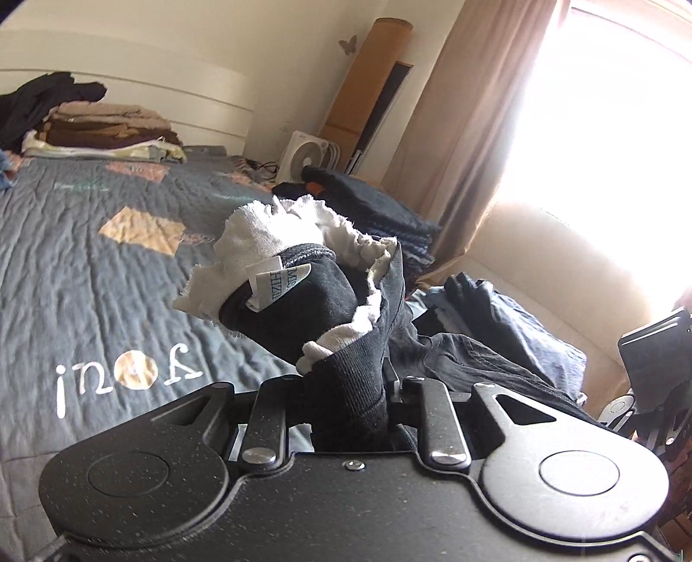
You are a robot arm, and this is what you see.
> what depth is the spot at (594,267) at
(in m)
1.197 meters
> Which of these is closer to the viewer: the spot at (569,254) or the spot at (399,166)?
The spot at (569,254)
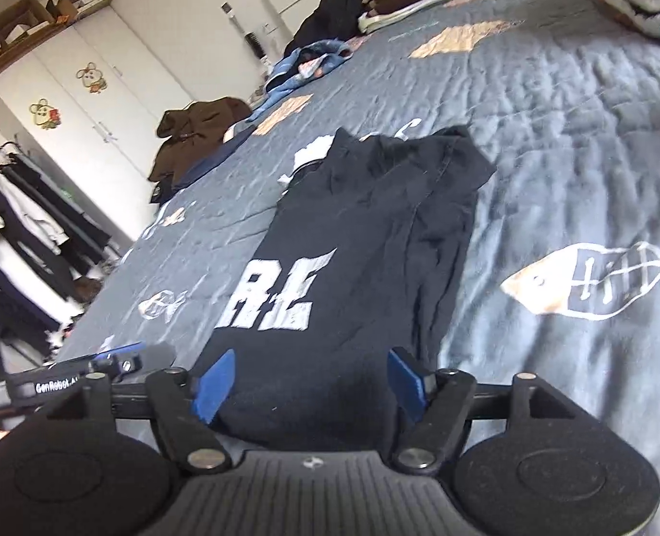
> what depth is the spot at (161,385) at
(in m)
0.084 meters
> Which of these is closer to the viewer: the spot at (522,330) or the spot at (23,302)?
The spot at (522,330)
